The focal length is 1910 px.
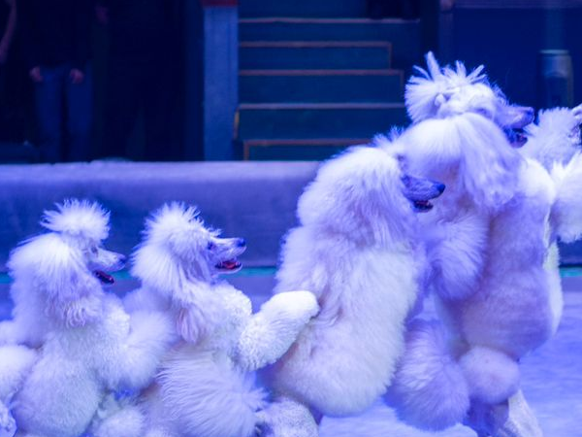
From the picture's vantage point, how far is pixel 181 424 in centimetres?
469

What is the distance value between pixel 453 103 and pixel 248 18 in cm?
992

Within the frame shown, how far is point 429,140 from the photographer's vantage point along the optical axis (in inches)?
195

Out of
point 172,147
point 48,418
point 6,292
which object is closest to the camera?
point 48,418

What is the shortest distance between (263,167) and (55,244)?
625 cm

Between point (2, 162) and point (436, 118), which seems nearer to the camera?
point (436, 118)

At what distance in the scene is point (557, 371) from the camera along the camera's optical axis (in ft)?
26.1

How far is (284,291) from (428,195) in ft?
1.46

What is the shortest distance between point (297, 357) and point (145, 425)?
422 millimetres

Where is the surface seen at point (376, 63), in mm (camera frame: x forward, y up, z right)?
(14724, 1189, 661)

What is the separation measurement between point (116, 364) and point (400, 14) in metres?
10.4

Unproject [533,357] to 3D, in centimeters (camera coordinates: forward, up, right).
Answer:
(830, -61, 106)

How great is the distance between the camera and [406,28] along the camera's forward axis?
14675 millimetres

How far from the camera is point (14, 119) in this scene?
54.6 feet

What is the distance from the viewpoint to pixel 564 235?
521 cm

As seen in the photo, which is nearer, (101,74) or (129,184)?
(129,184)

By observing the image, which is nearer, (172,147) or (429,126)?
(429,126)

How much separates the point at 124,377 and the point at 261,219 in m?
5.99

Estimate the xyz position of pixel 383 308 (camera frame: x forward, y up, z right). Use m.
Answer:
(4.83, -0.23, 0.23)

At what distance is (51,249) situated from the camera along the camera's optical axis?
4545mm

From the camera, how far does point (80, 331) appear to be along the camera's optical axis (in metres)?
4.62

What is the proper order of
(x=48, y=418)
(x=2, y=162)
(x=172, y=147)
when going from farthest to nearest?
(x=172, y=147)
(x=2, y=162)
(x=48, y=418)

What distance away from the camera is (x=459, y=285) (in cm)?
500
